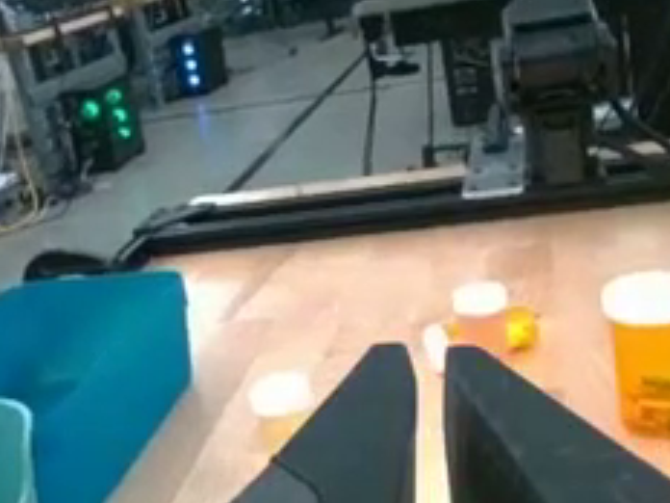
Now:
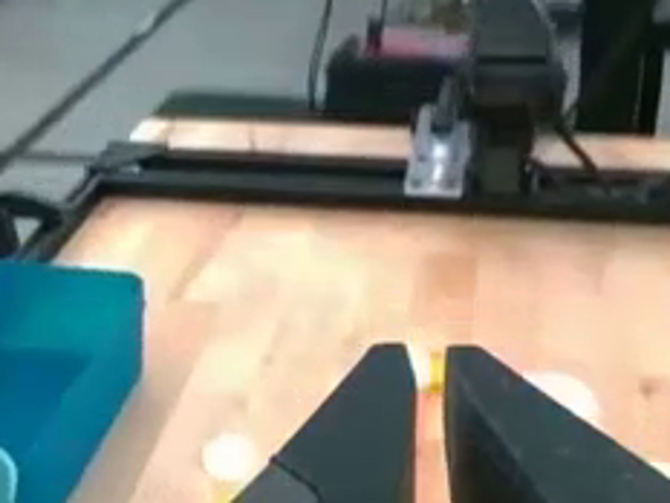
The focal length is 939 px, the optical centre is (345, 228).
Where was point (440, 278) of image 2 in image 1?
[512, 264]
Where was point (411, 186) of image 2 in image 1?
[468, 192]
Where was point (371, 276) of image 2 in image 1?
[436, 273]
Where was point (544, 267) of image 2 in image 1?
[626, 240]
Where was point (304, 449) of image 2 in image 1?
on the gripper
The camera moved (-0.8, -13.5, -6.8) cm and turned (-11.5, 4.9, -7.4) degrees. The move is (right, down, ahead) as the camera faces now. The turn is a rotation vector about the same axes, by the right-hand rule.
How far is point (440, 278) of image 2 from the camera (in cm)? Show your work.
Match in image 1: (512, 264)
Lens distortion: small
With the camera's turn undone = (512, 264) rotated by (11.5, -4.9, 7.4) degrees = (438, 91)
Shift in y = 91 - 278 = -187 px
Pixels from centre = 91 - 228 = -137 px
Depth = (focal length * move down - pixels from centre * move ahead) / shift = (939 * (-13.5) - (-137) * (-6.8)) / (-187) = (-12676.5 - 931.6) / (-187) = -13608.1 / (-187) = 72.8 cm
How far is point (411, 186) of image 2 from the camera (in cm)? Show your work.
Match in image 1: (468, 192)
Lens distortion: small
With the camera's turn undone = (468, 192) rotated by (11.5, -4.9, 7.4) degrees = (405, 12)
Shift in y = 12 - 186 = -174 px
Pixels from centre = 12 - 228 = -216 px
Depth = (focal length * move down - pixels from centre * move ahead) / shift = (939 * (-13.5) - (-216) * (-6.8)) / (-174) = (-12676.5 - 1468.8) / (-174) = -14145.3 / (-174) = 81.3 cm
